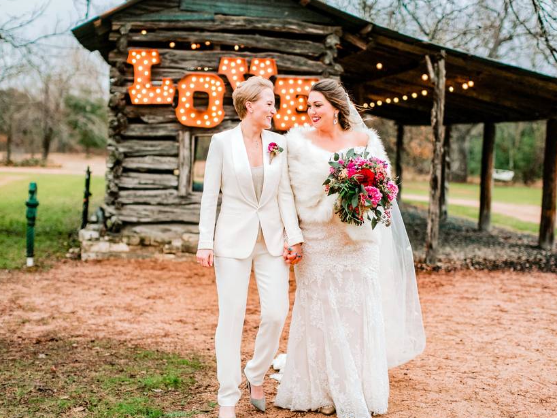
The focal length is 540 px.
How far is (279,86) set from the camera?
919cm

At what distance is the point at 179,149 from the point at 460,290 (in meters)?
5.14

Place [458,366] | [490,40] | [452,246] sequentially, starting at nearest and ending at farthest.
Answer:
[458,366]
[452,246]
[490,40]

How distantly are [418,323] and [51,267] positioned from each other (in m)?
6.63

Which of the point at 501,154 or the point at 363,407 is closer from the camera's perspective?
the point at 363,407

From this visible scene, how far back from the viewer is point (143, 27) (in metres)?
9.26

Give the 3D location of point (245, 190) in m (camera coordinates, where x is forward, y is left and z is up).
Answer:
(3.62, 0.22, 0.12)

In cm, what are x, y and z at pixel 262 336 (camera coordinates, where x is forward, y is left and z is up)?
(368, 11, -86)

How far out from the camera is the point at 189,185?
31.4ft

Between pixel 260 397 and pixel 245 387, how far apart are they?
0.49m

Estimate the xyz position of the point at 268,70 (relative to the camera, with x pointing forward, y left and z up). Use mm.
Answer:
(9192, 172, 2347)

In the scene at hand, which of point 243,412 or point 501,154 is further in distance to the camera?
point 501,154

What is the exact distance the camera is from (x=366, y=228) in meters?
3.81

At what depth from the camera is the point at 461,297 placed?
25.0 ft

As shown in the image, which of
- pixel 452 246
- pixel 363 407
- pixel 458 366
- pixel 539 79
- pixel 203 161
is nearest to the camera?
pixel 363 407

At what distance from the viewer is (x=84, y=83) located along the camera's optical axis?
41467 millimetres

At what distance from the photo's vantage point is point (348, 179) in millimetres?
3518

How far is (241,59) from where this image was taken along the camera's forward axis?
359 inches

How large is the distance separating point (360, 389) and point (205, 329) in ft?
8.82

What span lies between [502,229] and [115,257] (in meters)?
10.9

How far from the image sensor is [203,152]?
34.1 metres

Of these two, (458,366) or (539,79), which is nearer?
(458,366)

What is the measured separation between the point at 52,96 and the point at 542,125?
3384 cm
